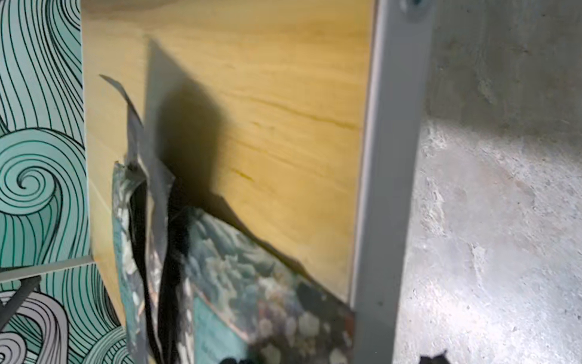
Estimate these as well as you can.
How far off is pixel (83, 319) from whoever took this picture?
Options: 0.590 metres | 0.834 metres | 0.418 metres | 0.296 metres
0.834 metres
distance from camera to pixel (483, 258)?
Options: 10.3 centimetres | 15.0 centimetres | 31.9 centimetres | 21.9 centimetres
21.9 centimetres
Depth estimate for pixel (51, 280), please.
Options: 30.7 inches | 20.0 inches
30.7 inches
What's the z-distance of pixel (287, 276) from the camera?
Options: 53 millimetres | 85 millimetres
85 millimetres
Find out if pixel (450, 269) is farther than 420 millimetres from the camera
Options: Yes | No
No
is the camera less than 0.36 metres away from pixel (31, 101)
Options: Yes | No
No
